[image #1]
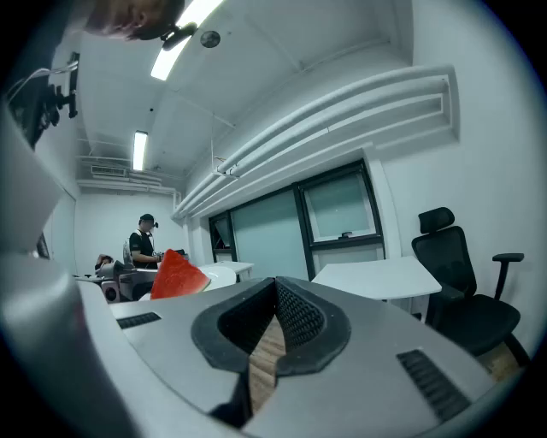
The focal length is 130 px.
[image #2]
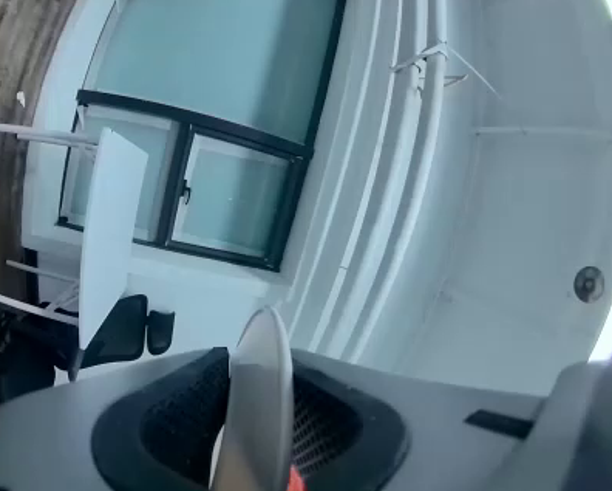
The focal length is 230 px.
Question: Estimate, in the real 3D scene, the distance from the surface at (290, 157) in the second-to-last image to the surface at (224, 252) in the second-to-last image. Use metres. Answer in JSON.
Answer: {"result_m": 2.66}

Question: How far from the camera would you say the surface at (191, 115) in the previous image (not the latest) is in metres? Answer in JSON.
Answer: {"result_m": 1.63}

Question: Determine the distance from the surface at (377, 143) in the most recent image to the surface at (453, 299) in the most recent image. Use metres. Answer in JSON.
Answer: {"result_m": 1.55}

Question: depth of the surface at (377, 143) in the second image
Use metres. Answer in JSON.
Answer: {"result_m": 1.42}

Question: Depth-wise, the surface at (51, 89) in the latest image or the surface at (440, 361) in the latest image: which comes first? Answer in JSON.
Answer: {"result": "surface at (51, 89) in the latest image"}

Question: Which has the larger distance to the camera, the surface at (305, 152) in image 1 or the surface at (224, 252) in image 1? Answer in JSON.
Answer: {"result": "surface at (224, 252) in image 1"}

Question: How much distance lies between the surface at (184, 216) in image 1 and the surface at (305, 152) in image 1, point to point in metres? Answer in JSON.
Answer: {"result_m": 3.74}

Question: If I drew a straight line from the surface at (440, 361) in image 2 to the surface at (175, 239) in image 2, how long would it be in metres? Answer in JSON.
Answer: {"result_m": 2.55}

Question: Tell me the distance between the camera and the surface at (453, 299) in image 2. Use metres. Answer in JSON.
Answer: {"result_m": 2.05}

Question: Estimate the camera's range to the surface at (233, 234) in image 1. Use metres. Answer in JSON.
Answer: {"result_m": 2.73}

